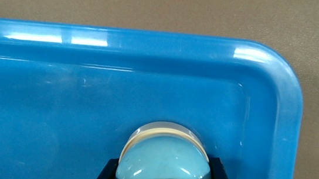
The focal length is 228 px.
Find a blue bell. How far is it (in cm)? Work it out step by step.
Pixel: (165, 178)
Endpoints: (115, 173), (210, 173)
Size in pixels = 210 - 115 = 95 px
True size ≈ 5.3 cm
Depth = focal length × true size / size in pixels = 228 × 5.3 / 95 = 12.7 cm
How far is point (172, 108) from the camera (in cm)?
15.6
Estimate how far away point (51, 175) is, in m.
0.17
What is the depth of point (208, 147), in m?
0.16
